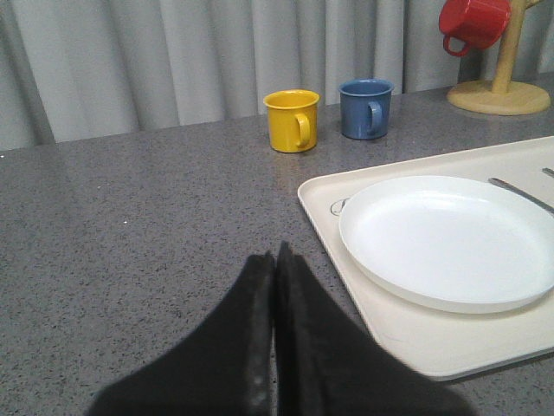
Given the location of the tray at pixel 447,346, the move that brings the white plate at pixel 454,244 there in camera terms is 44 mm to the left, 57 mm down and 93 mm back.
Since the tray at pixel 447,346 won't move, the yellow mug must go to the right in the image to meet it.
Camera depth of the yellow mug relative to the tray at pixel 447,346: farther.
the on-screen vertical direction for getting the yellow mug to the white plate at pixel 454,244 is down
